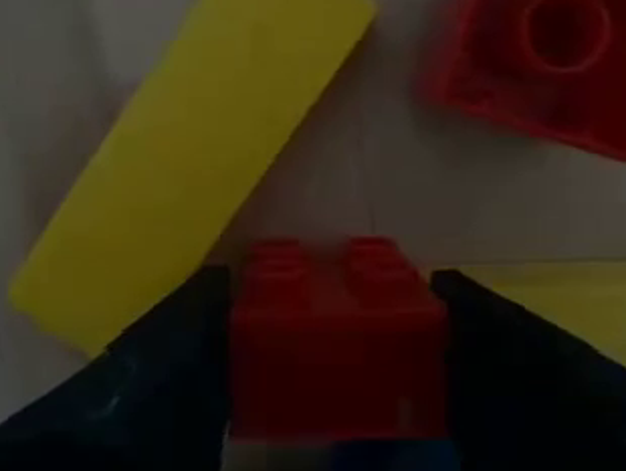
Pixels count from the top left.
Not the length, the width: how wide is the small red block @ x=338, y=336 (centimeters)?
2.8 cm
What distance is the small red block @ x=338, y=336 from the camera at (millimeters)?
85 mm
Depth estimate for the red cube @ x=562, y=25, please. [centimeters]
9.1 cm
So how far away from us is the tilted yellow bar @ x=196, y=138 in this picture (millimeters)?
99 mm
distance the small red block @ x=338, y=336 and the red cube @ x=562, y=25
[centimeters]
5.3 cm
